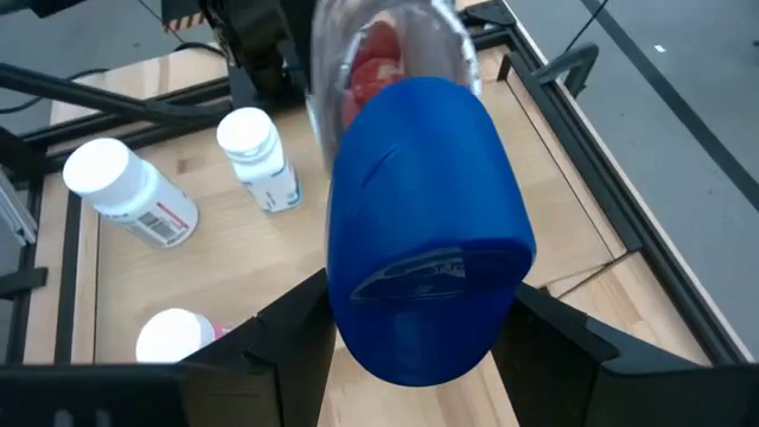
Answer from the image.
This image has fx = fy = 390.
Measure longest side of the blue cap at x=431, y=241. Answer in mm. 69mm
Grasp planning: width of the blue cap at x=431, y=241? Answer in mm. 39mm
